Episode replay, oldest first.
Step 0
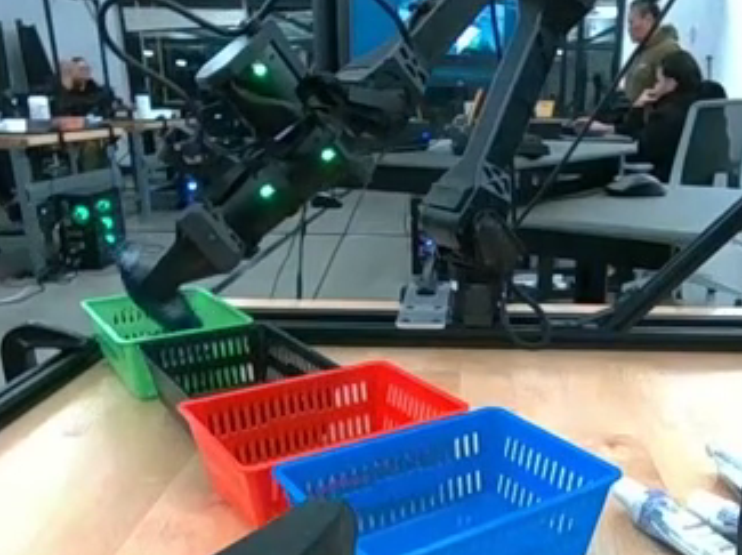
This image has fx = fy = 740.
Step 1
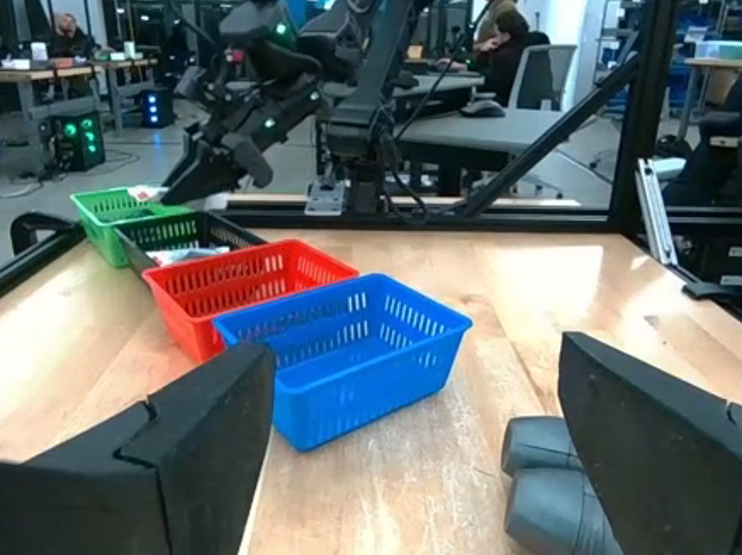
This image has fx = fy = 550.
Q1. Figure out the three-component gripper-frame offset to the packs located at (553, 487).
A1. Right 8.0 centimetres, down 13.8 centimetres and forward 11.1 centimetres

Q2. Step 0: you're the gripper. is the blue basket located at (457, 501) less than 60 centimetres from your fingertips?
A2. Yes

